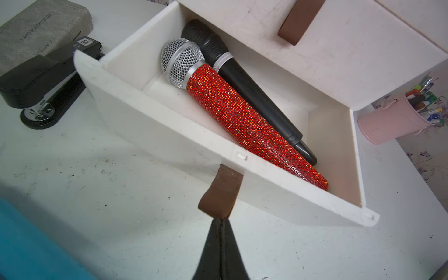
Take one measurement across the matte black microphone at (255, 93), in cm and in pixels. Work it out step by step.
Actual size ≈ 19.4 cm
Edge pixels: (187, 23), (303, 141)
Size in the image = √((303 - 187)² + (141 - 23)²) = 165 px
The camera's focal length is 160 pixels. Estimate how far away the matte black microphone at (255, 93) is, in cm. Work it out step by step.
Distance from the camera = focal length × actual size / size in the image = 160 × 19.4 / 165 = 18.8 cm
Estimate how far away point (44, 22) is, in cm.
23.9
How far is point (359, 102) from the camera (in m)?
0.174
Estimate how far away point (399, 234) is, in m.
0.343
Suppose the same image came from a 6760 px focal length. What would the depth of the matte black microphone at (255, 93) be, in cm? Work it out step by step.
Distance from the camera = focal length × actual size / size in the image = 6760 × 19.4 / 165 = 794.8 cm
